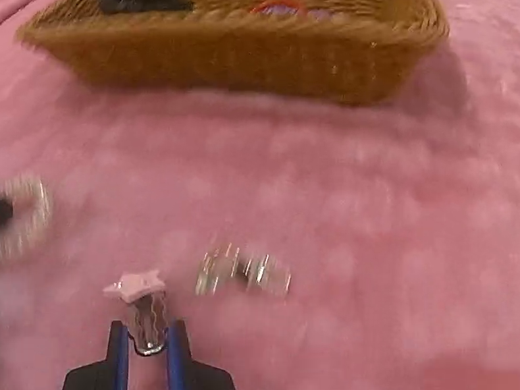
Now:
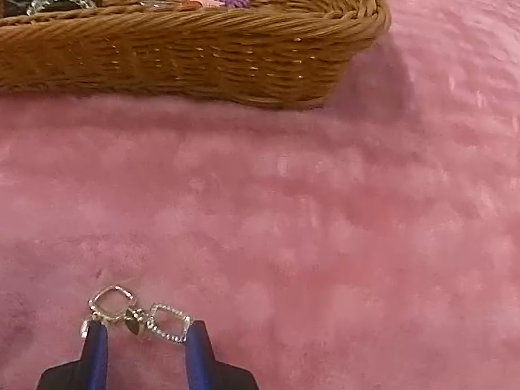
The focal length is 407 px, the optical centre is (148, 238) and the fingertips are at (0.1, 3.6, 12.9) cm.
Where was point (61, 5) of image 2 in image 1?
[159, 6]
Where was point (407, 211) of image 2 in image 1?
[465, 196]
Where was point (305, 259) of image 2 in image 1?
[381, 232]
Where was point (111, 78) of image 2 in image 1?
[208, 73]
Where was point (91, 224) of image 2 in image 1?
[198, 201]
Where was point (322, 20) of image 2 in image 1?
[393, 30]
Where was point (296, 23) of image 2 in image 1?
[370, 32]
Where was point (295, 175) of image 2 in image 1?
[371, 163]
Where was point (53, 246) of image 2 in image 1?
[161, 220]
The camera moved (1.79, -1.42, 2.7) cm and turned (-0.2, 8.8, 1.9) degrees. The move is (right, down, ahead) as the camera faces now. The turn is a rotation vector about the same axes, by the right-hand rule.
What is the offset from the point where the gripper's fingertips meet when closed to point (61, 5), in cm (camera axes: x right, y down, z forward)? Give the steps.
In image 1: (159, 6)
Lens distortion: too large to triangulate
Depth ≈ 22.2 cm
Right of the camera ≈ -5.5 cm
Down from the camera ≈ -14.7 cm
From the fingertips = (right, down, depth) − fingertips = (-5.5, -14.7, 22.2) − (0.1, 3.6, 12.9) = (-5.6, -18.3, 9.3) cm
Would closing now pinch that exact spot? no
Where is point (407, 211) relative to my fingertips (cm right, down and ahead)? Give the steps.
In image 1: (465, 196)
Lens distortion: too large to triangulate
Depth ≈ 14.3 cm
Right of the camera ≈ 10.7 cm
Down from the camera ≈ -1.1 cm
From the fingertips = (right, down, depth) − fingertips = (10.7, -1.1, 14.3) − (0.1, 3.6, 12.9) = (10.6, -4.7, 1.4) cm
Would closing now pinch that exact spot? no
